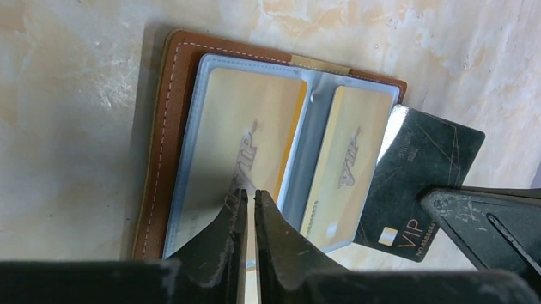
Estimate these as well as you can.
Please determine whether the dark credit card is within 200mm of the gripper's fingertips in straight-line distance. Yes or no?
yes
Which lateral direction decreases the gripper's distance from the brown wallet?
left
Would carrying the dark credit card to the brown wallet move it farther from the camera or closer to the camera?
closer
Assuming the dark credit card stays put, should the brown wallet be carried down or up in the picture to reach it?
down
